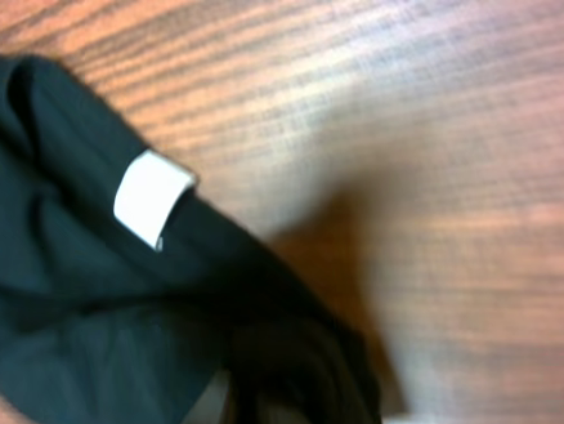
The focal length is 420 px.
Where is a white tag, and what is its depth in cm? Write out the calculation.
Pixel: (156, 181)
Edges: (131, 231), (169, 160)
Size in the image = sqrt((169 - 131)^2 + (231 - 160)^2) = 81 px
Physical size: about 3.6 cm
Depth = focal length * physical size / size in the image = 420 * 3.6 / 81 = 18.7 cm
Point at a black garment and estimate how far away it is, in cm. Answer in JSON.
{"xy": [5, 291], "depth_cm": 20.6}
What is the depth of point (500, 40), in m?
0.147
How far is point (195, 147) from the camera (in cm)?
18.4
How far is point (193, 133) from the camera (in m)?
0.183
